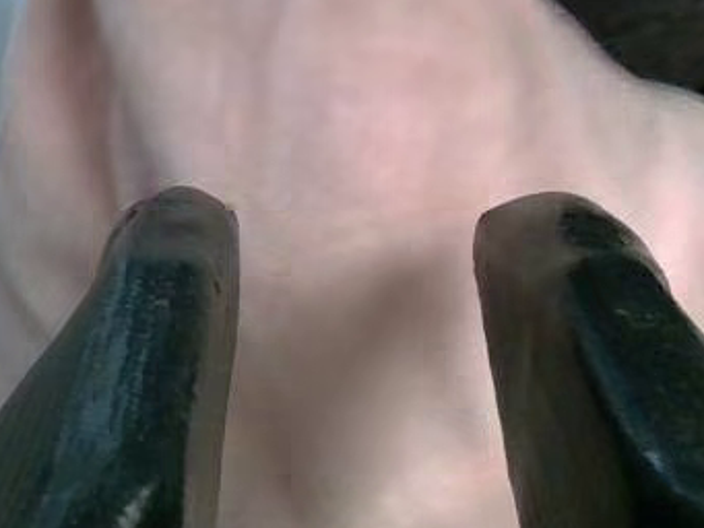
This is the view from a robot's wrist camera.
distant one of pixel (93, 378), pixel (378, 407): Pixel (378, 407).
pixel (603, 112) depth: 137 mm.
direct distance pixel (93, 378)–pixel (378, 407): 63 mm.
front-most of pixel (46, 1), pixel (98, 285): Pixel (98, 285).
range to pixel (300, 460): 124 mm.
